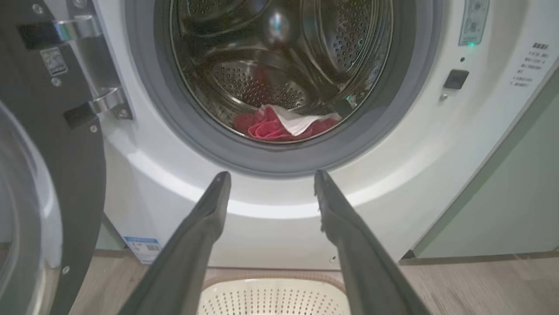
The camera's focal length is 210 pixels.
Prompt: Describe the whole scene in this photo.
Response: A white front-loading washing machine stands with its door open, and some red and white fabric lies inside its metal drum. Two dark gripper fingers reach in from the bottom of the view, with a pale basket with small holes on the floor between them. The floor looks like light wood, and there are pale green panels to the right.

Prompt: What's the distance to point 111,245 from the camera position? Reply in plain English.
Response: I'd say 18 inches.

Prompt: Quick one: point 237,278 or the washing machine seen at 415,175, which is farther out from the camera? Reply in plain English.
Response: The farther one is point 237,278.

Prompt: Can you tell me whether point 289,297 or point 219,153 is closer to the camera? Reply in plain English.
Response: Looks like point 219,153.

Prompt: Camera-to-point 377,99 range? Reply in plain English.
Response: Roughly 11 inches from the viewpoint.

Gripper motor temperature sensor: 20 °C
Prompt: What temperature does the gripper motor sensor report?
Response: 20 °C

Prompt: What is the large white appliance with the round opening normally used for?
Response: It is normally used for washing clothes and other laundry.

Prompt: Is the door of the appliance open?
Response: Yes, the door is swung open to the left.

